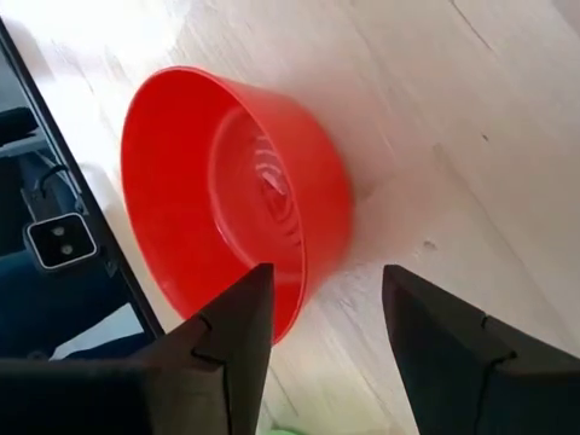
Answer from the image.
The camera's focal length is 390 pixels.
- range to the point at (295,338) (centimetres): 20.8
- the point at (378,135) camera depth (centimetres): 14.3
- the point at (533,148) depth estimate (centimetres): 11.1
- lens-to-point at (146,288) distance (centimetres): 31.5
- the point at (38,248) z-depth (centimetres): 31.3
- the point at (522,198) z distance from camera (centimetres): 11.7
